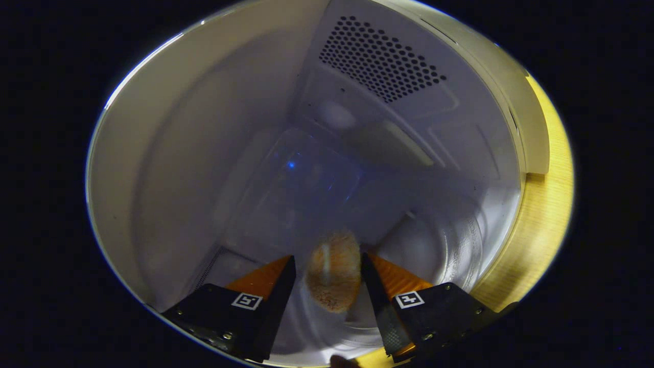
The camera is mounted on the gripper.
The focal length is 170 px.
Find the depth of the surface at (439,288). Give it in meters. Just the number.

0.059

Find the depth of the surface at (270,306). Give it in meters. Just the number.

0.060

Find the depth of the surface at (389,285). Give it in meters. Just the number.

0.079

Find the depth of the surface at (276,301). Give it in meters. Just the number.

0.070

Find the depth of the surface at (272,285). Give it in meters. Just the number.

0.083

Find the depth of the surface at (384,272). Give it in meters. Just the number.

0.099

